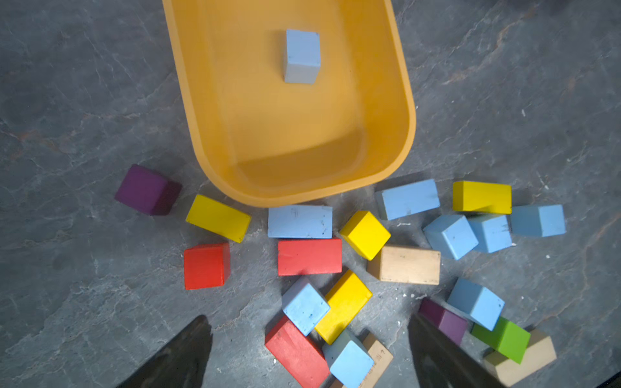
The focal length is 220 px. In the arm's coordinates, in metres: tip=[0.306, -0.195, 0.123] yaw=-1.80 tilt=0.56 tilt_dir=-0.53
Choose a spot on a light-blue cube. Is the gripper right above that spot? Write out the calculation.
Light-blue cube: at (473, 299)
Where the gripper would land: (288, 262)
Offset right in the picture ~ 0.179 m
Offset up in the picture ~ -0.039 m
Picture right, in the arm's axes = (cos(yaw), sin(yaw)) = (cos(-1.80), sin(-1.80)) = (-0.227, -0.974)
Picture up, in the arm's axes = (-sin(yaw), cos(yaw)) = (0.974, -0.227)
Move = offset right * picture right + offset up * picture up = 0.179 * (-0.227, -0.974) + (-0.039) * (0.974, -0.227) = (-0.079, -0.165) m
New position = tip + move = (0.306, -0.195) + (-0.079, -0.165) = (0.227, -0.360) m
Length of the move = sqrt((-0.079)**2 + (-0.165)**2) = 0.183 m
Lined up (within 0.02 m)? 0.183 >= 0.02, so no
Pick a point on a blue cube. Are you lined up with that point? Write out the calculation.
Blue cube: at (538, 221)
Where the gripper would land: (288, 262)
Offset right in the picture ~ 0.261 m
Offset up in the picture ~ 0.031 m
Picture right, in the arm's axes = (cos(yaw), sin(yaw)) = (cos(-1.80), sin(-1.80)) = (-0.227, -0.974)
Picture up, in the arm's axes = (-sin(yaw), cos(yaw)) = (0.974, -0.227)
Move = offset right * picture right + offset up * picture up = 0.261 * (-0.227, -0.974) + 0.031 * (0.974, -0.227) = (-0.029, -0.261) m
New position = tip + move = (0.306, -0.195) + (-0.029, -0.261) = (0.277, -0.456) m
Length of the move = sqrt((-0.029)**2 + (-0.261)**2) = 0.263 m
Lined up (within 0.02 m)? 0.263 >= 0.02, so no
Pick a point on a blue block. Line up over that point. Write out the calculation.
Blue block: at (412, 198)
Where the gripper would land: (288, 262)
Offset right in the picture ~ 0.126 m
Offset up in the picture ~ 0.054 m
Picture right, in the arm's axes = (cos(yaw), sin(yaw)) = (cos(-1.80), sin(-1.80)) = (-0.227, -0.974)
Picture up, in the arm's axes = (-sin(yaw), cos(yaw)) = (0.974, -0.227)
Move = offset right * picture right + offset up * picture up = 0.126 * (-0.227, -0.974) + 0.054 * (0.974, -0.227) = (0.024, -0.135) m
New position = tip + move = (0.306, -0.195) + (0.024, -0.135) = (0.330, -0.330) m
Length of the move = sqrt(0.024**2 + (-0.135)**2) = 0.137 m
Already lined up (within 0.02 m)? 0.137 >= 0.02, so no
